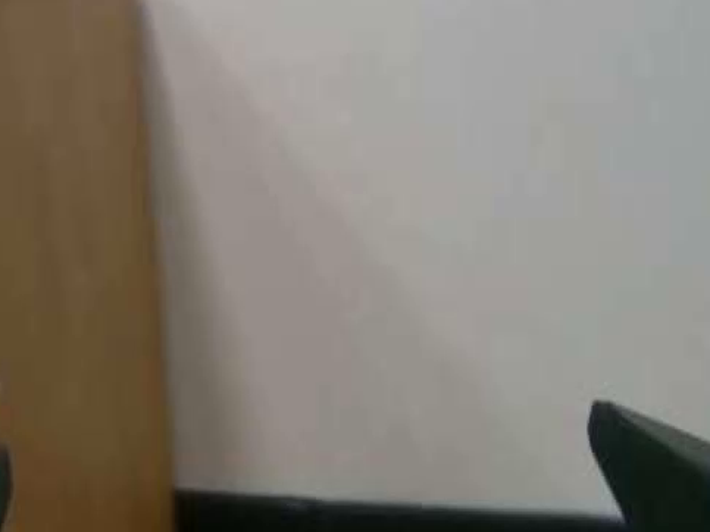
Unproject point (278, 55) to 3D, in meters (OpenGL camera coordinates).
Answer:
(-0.067, 0.132, -0.617)

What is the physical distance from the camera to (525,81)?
24.51 inches

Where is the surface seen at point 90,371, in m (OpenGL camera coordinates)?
(-0.191, -0.056, -0.492)

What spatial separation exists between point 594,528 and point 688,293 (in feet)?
0.618

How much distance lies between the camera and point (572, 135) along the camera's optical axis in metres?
0.633

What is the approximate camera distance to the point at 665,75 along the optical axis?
62.1cm

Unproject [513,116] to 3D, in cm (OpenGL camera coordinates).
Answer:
(12.7, 9.0, -62.9)

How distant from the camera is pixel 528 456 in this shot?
70.6cm

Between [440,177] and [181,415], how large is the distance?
305 mm

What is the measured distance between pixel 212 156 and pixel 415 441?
282 millimetres

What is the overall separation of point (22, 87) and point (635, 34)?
1.520 ft

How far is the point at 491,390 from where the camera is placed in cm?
69.0

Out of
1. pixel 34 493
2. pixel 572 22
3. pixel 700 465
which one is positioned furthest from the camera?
pixel 572 22

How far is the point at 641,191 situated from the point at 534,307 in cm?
11.0

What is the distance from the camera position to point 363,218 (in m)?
0.651

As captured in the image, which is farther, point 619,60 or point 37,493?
point 619,60

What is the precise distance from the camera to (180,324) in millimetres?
677

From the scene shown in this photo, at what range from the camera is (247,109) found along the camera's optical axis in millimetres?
628

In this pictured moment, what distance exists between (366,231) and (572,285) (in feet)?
0.602

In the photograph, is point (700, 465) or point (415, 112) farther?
point (415, 112)

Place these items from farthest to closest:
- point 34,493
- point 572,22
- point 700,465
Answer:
1. point 572,22
2. point 34,493
3. point 700,465

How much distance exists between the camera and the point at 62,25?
45.2 centimetres

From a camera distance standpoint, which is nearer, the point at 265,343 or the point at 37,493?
the point at 37,493
